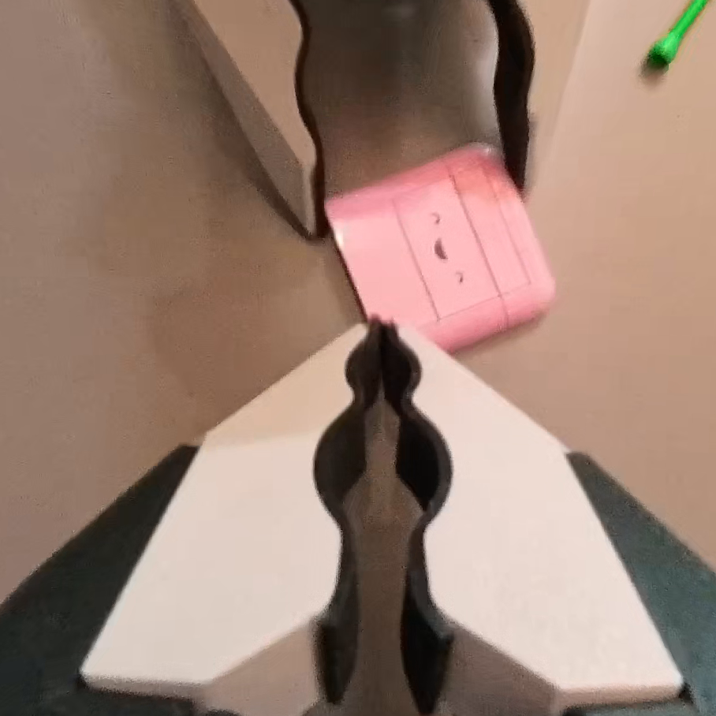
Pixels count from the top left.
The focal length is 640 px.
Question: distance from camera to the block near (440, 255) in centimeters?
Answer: about 15.7 centimeters

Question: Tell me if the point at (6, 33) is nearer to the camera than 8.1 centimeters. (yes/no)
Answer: no

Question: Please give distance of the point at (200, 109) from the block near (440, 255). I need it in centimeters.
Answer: about 7.5 centimeters

